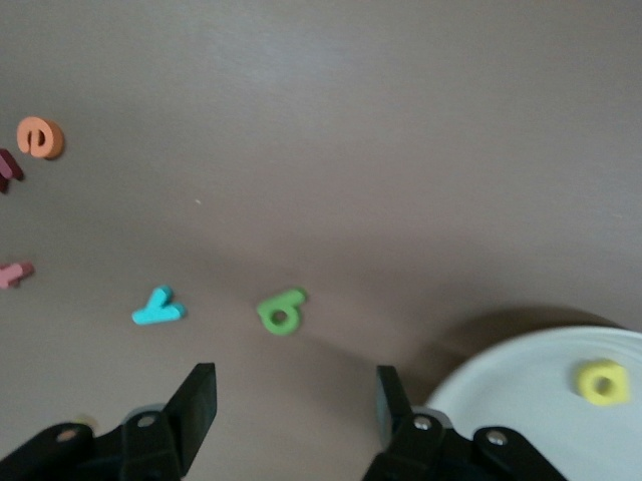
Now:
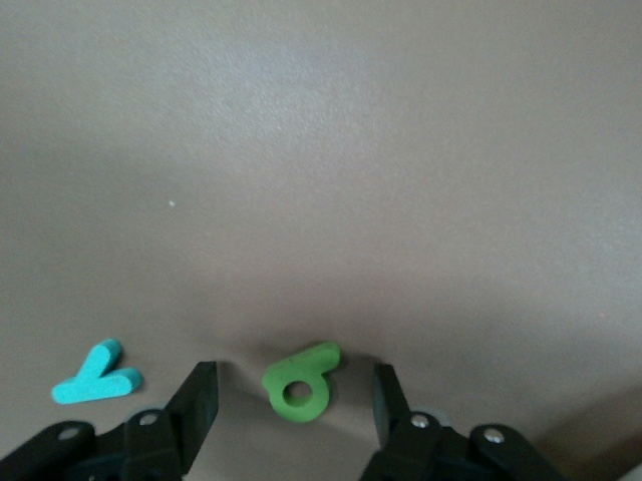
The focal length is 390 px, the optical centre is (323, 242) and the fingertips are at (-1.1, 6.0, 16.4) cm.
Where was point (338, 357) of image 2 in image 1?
[304, 297]
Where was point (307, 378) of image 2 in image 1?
[285, 309]
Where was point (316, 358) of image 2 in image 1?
[291, 297]
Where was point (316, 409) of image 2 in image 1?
[291, 327]
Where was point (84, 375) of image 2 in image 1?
[150, 307]
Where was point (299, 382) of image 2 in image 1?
[280, 311]
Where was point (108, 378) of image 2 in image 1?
[165, 309]
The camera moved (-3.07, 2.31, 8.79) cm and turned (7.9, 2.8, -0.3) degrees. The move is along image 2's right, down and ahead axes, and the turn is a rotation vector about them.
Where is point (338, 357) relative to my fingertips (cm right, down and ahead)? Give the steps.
Match in image 1: (304, 297)
Lens distortion: small
Corrected for the turn = (304, 297) rotated by (-7.9, -2.8, 0.3) degrees = (284, 353)
Shift in x = 284 - 338 = -54 px
Pixels from centre = 284 - 323 = -39 px
Depth = (focal length × move right - pixels from centre × move ahead) / shift = (390 × (-3.07) - (-39) × 8.79) / (-54) = (-1197.3 - (-342.81)) / (-54) = -854.49 / (-54) = 15.8 cm
Right of the camera = (x - centre x) × depth / focal length = (338 - 323) × 15.8 / 390 = 0.6 cm
Down from the camera = (y - centre y) × depth / focal length = (357 - 242) × 15.8 / 390 = 4.7 cm
From the fingertips = (right, down, depth) - fingertips = (0.6, 4.7, 15.8) - (-1.1, 6.0, 16.4) = (1.7, -1.3, -0.6) cm
Would closing now pinch that exact spot? maybe
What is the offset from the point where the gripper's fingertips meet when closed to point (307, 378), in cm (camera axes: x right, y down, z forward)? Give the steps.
Match in image 1: (285, 309)
Lens distortion: small
Corrected for the turn = (285, 309) rotated by (-7.9, -2.8, 0.3) degrees = (263, 366)
Shift in x = 263 - 307 = -44 px
Pixels from centre = 263 - 323 = -60 px
Depth = (focal length × move right - pixels from centre × move ahead) / shift = (390 × (-3.07) - (-60) × 8.79) / (-44) = (-1197.3 - (-527.4)) / (-44) = -669.9 / (-44) = 15.2 cm
Right of the camera = (x - centre x) × depth / focal length = (307 - 323) × 15.2 / 390 = -0.6 cm
Down from the camera = (y - centre y) × depth / focal length = (378 - 242) × 15.2 / 390 = 5.3 cm
From the fingertips = (right, down, depth) - fingertips = (-0.6, 5.3, 15.2) - (-1.1, 6.0, 16.4) = (0.5, -0.7, -1.2) cm
Would closing now pinch that exact spot? yes
